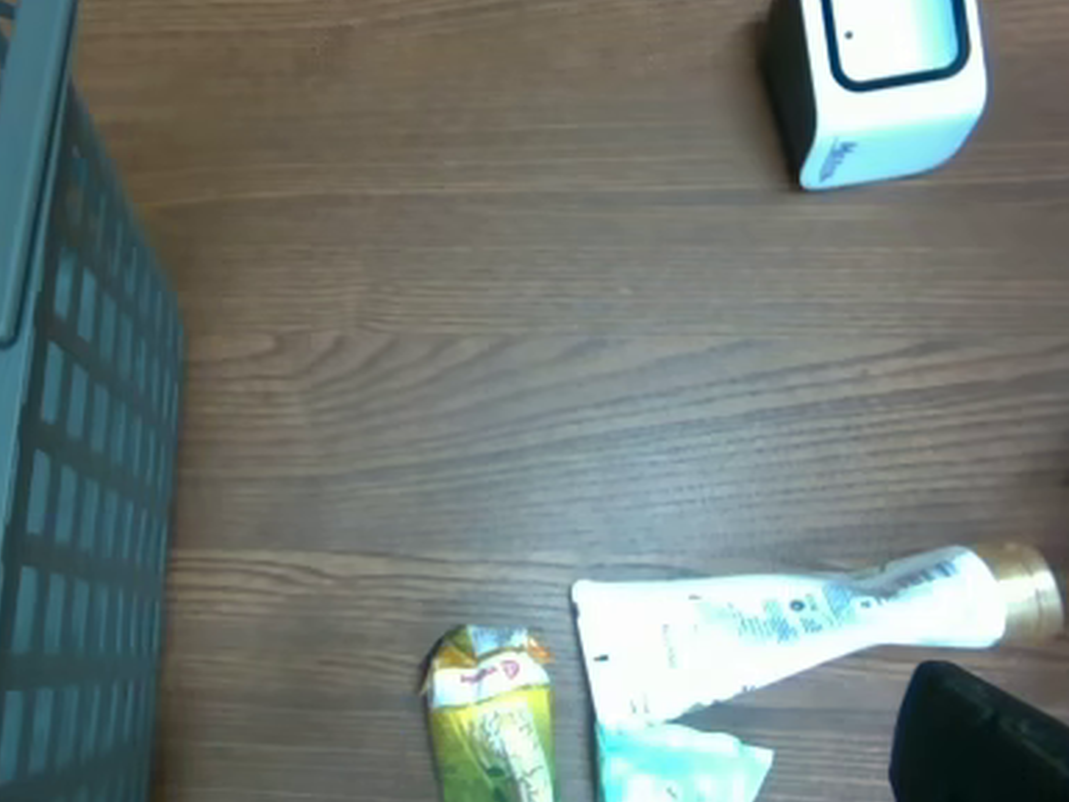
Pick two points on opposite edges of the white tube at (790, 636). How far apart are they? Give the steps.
Actual span ≈ 22.6 cm
Edge pixels: (583, 655), (1059, 612)
Span in pixels = √((1059 − 583)² + (655 − 612)²) = 478 px
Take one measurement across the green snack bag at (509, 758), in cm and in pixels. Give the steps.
Actual span ≈ 5.7 cm
Edge pixels: (439, 768), (552, 753)
Span in pixels = √((552 − 439)² + (768 − 753)²) = 114 px
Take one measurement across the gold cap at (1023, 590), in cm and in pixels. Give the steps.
Actual span ≈ 4.4 cm
Edge pixels: (1007, 545), (1040, 636)
Span in pixels = √((1040 − 1007)² + (636 − 545)²) = 97 px
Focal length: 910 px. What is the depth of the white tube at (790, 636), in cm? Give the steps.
Distance from the camera = focal length × actual span ÷ span in pixels = 910 × 22.6 ÷ 478 = 43.0 cm
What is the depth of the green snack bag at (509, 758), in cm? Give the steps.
Distance from the camera = focal length × actual span ÷ span in pixels = 910 × 5.7 ÷ 114 = 45.5 cm
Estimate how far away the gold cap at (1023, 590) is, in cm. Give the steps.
Distance from the camera = focal length × actual span ÷ span in pixels = 910 × 4.4 ÷ 97 = 41.3 cm
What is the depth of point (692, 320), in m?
0.51
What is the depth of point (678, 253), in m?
0.52
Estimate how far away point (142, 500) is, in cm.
40.9
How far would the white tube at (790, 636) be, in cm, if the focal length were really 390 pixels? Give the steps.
Distance from the camera = focal length × actual span ÷ span in pixels = 390 × 22.6 ÷ 478 = 18.4 cm
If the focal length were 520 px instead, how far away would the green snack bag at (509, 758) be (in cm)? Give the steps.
Distance from the camera = focal length × actual span ÷ span in pixels = 520 × 5.7 ÷ 114 = 26.0 cm
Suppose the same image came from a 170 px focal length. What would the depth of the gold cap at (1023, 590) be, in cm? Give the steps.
Distance from the camera = focal length × actual span ÷ span in pixels = 170 × 4.4 ÷ 97 = 7.7 cm
